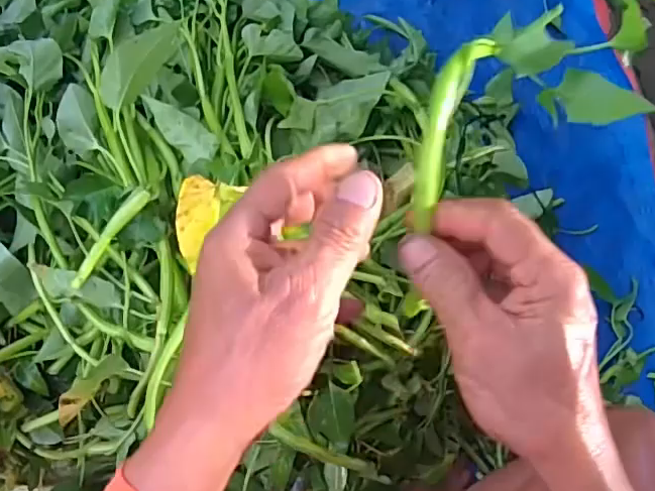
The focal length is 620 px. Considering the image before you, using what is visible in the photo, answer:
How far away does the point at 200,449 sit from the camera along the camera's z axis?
0.258 m

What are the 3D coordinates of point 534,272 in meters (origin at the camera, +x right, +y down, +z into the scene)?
(0.096, 0.009, 0.281)

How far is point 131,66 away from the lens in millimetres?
518

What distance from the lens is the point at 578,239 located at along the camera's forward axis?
907 mm

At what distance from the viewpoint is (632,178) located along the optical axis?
0.963m

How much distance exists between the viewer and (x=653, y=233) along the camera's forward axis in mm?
917

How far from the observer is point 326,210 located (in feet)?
0.962

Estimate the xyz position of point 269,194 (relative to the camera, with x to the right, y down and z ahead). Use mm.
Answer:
(-28, -26, 311)

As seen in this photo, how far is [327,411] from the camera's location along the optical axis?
584 millimetres

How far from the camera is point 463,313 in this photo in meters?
0.288

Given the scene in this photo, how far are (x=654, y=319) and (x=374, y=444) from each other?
0.528m

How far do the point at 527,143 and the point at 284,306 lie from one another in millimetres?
790

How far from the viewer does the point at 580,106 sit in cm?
42.3

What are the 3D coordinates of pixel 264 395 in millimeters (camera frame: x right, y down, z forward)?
(-28, 66, 268)
